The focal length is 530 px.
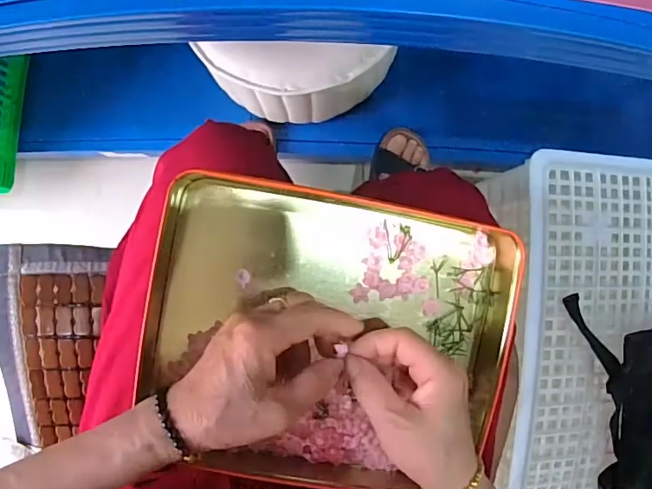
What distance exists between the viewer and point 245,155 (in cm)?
43.3

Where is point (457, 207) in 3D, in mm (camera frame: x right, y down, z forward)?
(120, -34, 476)

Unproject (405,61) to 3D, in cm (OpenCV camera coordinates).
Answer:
(13.1, -29.4, 81.9)

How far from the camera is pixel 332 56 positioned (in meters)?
0.626

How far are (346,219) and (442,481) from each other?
7.58 inches

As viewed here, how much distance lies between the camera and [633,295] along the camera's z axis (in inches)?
22.53

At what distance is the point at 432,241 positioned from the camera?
1.279 feet

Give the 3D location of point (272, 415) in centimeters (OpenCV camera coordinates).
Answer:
(-2.9, 9.6, 28.5)

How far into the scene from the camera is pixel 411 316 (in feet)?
1.284

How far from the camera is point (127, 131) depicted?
90.1 cm

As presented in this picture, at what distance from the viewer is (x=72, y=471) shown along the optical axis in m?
0.260

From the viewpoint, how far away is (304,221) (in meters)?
0.382

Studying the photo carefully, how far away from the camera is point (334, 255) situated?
1.259ft
